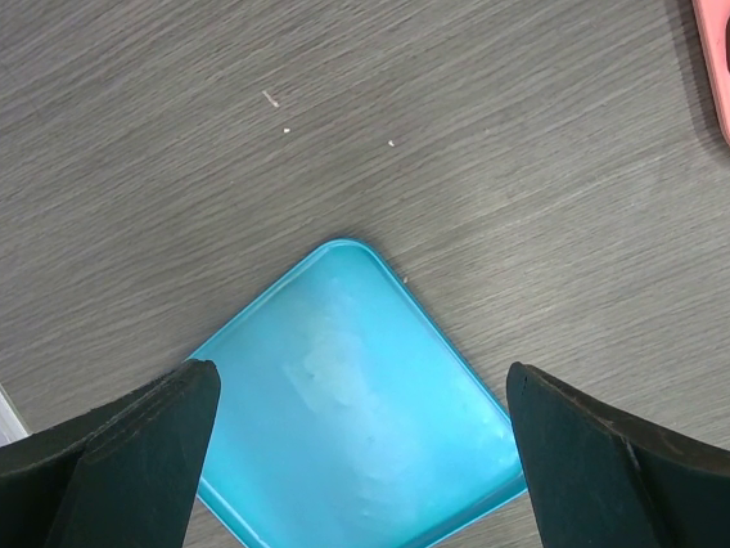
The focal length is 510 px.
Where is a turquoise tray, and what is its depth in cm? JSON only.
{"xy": [361, 443], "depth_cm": 30.7}
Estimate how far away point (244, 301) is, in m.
0.29
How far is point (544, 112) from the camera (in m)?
0.25
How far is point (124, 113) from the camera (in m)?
0.27
